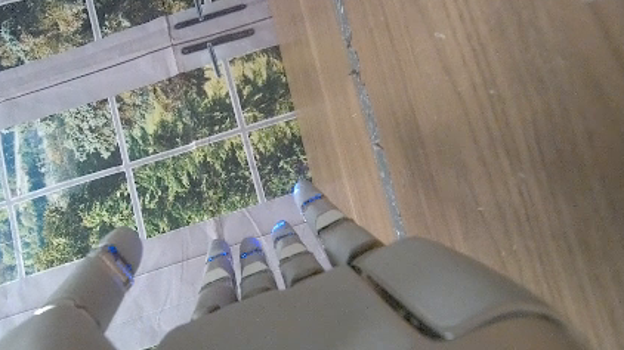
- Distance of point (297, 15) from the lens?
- About 44.1 cm.
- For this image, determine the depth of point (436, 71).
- About 20.1 cm.
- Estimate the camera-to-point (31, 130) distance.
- About 48.8 cm.
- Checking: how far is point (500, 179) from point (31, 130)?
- About 64.3 cm.
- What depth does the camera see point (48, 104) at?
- About 50.3 cm.
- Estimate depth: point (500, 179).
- About 17.1 cm.
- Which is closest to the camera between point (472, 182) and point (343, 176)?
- Point (472, 182).
